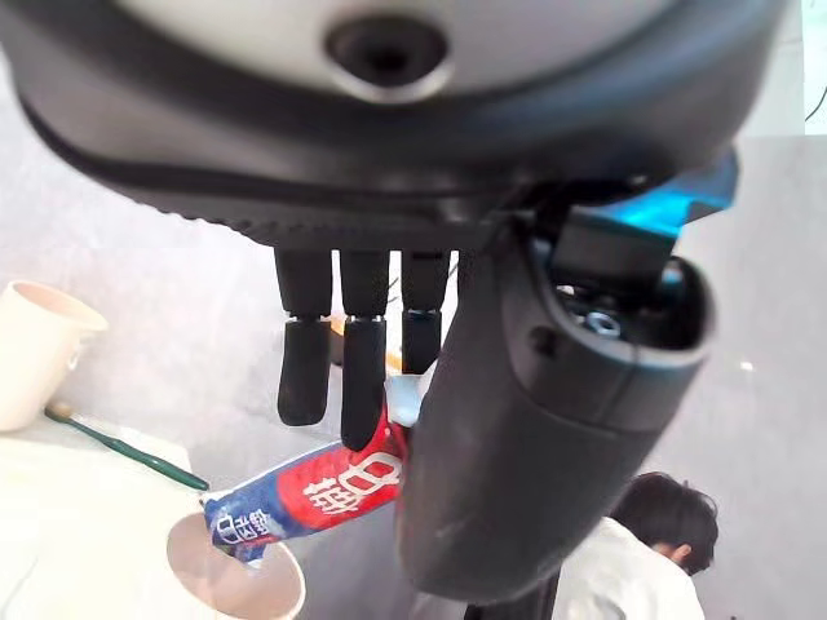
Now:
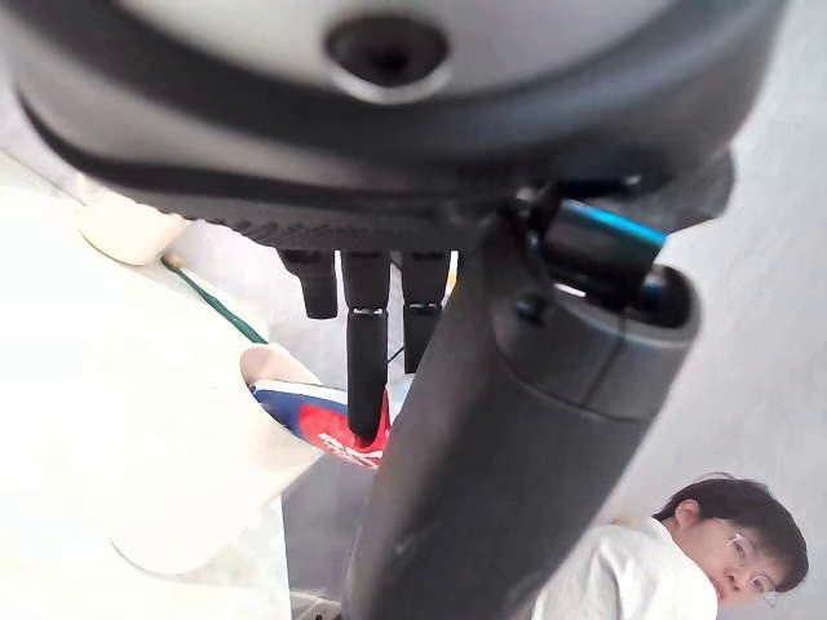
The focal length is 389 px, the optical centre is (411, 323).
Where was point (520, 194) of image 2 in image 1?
on the gripper
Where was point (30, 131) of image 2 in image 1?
hidden
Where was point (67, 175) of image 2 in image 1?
hidden
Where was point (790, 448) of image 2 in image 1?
out of view
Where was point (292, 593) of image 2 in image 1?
out of view
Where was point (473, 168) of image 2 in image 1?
on the gripper
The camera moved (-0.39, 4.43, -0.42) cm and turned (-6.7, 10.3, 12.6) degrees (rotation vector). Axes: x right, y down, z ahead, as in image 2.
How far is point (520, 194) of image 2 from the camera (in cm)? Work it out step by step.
Same point in image 1: it moves with the camera, so can't triangulate
Depth by eye ≈ 5.3 cm
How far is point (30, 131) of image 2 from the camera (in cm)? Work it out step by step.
Same point in image 1: hidden, so can't triangulate
Depth by eye ≈ 76.2 cm
